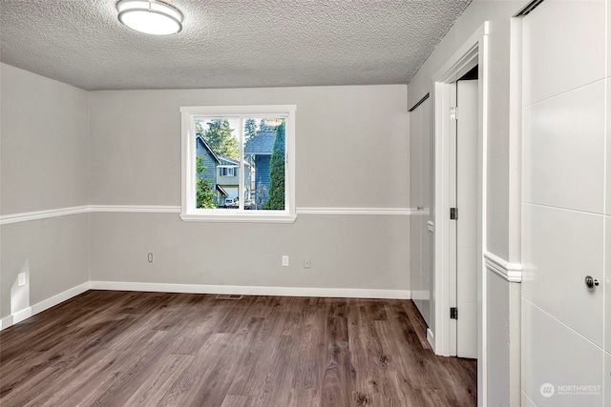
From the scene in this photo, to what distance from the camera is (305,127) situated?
393 centimetres

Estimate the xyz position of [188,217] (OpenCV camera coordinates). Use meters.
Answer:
(-1.33, 0.16, 4.07)

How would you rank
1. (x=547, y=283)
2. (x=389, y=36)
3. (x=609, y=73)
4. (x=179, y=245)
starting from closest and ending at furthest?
(x=609, y=73) < (x=547, y=283) < (x=389, y=36) < (x=179, y=245)

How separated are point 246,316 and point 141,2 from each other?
2622mm

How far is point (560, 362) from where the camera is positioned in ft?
4.36

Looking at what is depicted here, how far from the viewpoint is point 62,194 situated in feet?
12.4

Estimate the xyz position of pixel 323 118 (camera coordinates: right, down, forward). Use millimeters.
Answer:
(193, -928, 3916)

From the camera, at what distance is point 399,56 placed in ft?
9.80

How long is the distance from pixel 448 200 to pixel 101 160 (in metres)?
3.77

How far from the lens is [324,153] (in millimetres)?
3928

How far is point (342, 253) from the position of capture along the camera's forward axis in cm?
397

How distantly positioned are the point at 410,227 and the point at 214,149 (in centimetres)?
238

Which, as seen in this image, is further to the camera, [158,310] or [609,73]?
[158,310]

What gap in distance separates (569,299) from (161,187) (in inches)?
153

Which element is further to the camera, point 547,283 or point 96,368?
point 96,368

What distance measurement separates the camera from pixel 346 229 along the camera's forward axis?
3.96 metres

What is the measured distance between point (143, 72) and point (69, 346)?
2.47 metres

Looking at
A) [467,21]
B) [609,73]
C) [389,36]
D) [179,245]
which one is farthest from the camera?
[179,245]

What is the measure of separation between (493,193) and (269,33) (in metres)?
1.80

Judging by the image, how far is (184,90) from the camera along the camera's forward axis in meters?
4.05

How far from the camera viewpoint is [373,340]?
9.48 feet

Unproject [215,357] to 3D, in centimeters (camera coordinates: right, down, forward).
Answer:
(-65, 112, 260)
